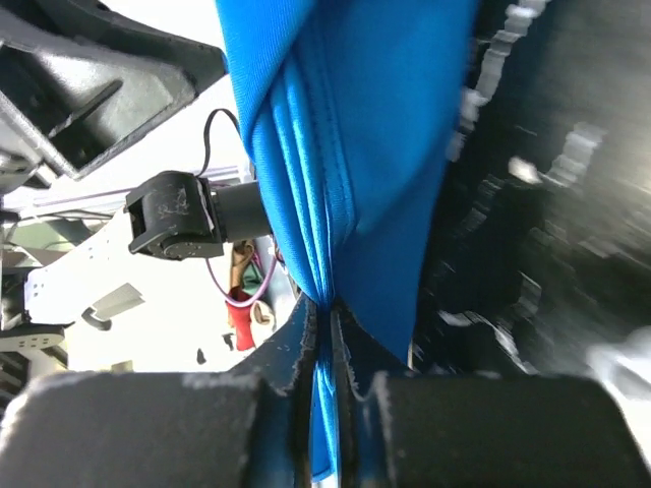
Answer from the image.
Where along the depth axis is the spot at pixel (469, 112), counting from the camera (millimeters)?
128 mm.

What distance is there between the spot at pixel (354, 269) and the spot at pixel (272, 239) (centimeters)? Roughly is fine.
44 cm.

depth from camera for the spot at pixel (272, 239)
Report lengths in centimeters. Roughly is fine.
57 cm.

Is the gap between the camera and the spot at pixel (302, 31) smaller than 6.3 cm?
No.

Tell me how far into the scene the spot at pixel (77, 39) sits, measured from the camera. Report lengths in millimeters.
218 mm.

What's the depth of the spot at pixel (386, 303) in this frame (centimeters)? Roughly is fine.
16 cm.

